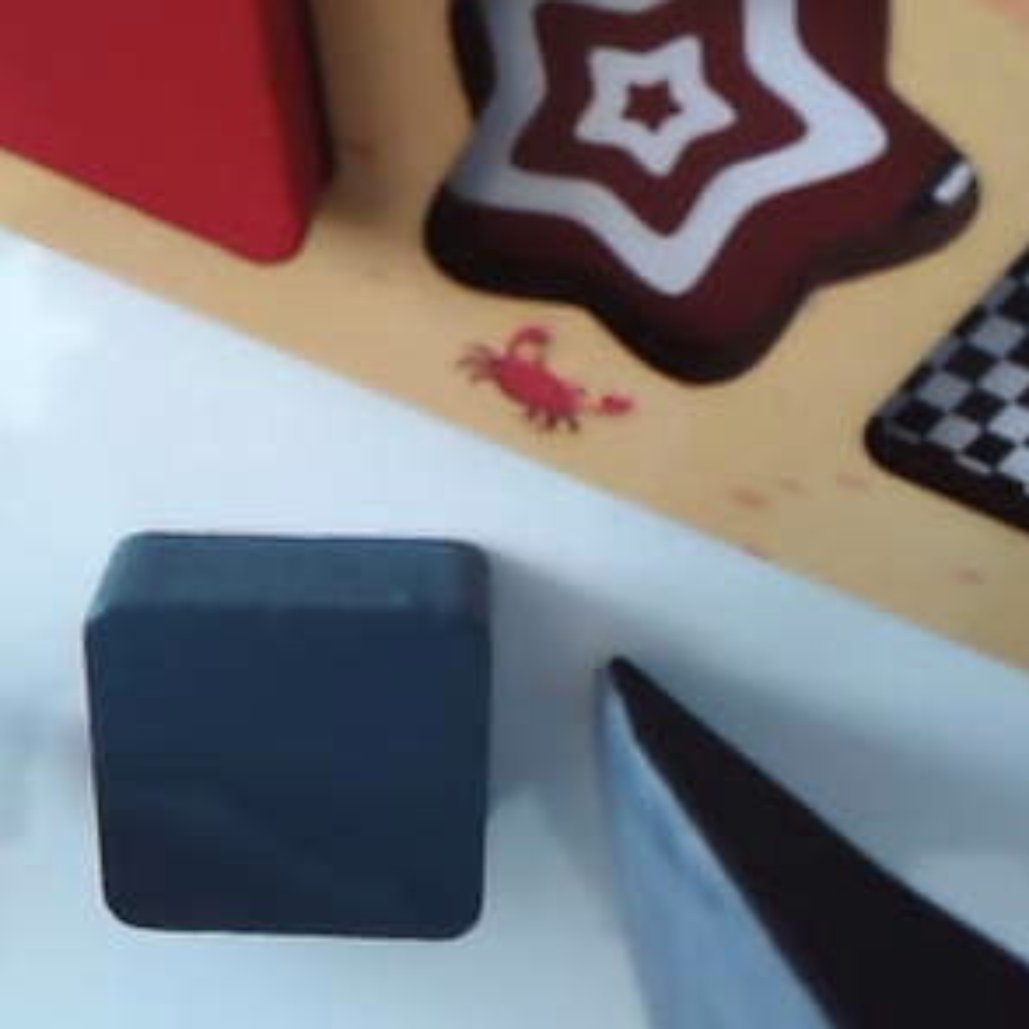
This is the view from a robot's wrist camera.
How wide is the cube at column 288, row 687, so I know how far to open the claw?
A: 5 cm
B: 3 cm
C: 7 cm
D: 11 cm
B
